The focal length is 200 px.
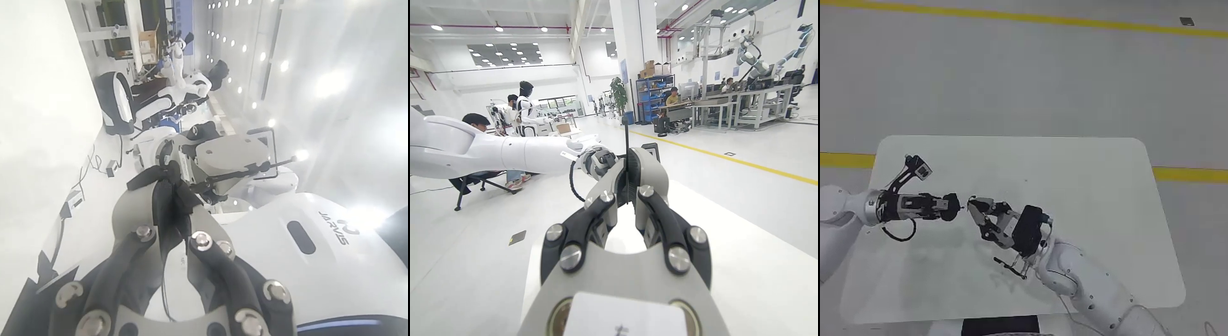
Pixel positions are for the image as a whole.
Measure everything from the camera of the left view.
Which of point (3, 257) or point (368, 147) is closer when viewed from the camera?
point (3, 257)

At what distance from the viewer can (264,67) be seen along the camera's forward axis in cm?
579.5

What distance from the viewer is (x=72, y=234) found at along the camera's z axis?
1457 mm

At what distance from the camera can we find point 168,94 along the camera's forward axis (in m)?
2.423

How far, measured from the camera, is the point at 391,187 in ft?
12.356

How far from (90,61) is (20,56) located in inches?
87.39

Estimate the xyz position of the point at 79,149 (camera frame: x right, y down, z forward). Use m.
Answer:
(-0.342, -0.050, 0.526)

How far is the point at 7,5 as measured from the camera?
13.31 inches

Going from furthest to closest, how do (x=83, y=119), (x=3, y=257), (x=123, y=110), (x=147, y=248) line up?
(x=123, y=110), (x=83, y=119), (x=3, y=257), (x=147, y=248)

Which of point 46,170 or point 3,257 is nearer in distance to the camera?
point 3,257

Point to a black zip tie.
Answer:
(163, 294)

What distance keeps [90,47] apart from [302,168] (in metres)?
4.717

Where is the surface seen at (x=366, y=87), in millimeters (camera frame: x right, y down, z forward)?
(2647, -1291, 3986)

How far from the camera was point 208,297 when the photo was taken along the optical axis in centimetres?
7.5

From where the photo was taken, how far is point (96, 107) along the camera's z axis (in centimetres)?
68.5

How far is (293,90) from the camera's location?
514.2cm

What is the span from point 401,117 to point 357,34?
1.560 meters

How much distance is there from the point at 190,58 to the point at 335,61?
11.829 feet
